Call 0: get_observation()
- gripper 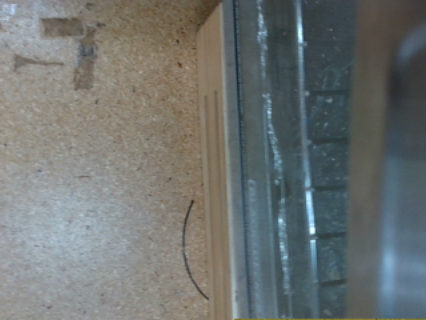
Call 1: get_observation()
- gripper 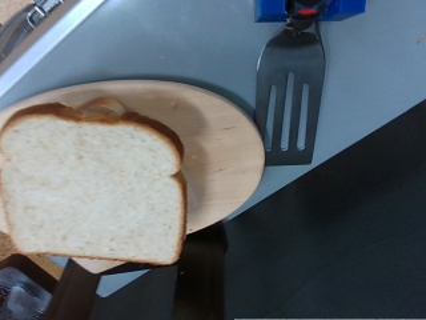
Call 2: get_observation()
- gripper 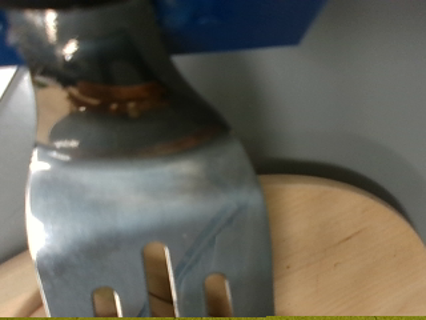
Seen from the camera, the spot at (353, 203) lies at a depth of 11.8 cm.
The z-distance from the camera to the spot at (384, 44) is 12.3 cm.
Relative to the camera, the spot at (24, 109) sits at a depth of 11.3 cm.
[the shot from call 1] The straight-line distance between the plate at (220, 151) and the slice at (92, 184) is 8.3 cm.
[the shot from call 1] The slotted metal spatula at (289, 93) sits 26.5 cm from the camera.
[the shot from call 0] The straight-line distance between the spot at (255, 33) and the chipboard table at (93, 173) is 13.7 cm.
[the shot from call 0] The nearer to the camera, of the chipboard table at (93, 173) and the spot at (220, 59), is the spot at (220, 59).
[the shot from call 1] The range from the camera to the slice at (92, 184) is 22.8 cm.
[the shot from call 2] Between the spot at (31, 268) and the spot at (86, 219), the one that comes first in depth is the spot at (86, 219).
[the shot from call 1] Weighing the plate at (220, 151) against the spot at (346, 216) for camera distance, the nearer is the plate at (220, 151).
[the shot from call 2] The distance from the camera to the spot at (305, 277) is 12.3 cm.
